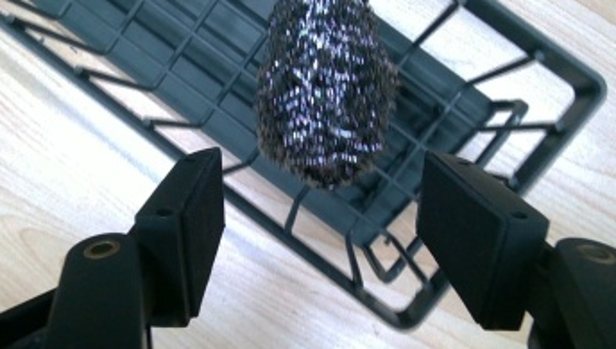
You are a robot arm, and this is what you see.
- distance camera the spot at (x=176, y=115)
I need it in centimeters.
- 21.4 centimeters.
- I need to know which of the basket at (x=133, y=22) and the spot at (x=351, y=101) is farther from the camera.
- The basket at (x=133, y=22).
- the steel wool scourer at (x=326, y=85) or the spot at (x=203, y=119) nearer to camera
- The steel wool scourer at (x=326, y=85).
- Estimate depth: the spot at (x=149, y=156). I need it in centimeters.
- 21.7 centimeters.
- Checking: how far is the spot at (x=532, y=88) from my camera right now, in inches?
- 8.3 inches.
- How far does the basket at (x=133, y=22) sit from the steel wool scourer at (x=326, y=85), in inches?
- 4.9 inches.
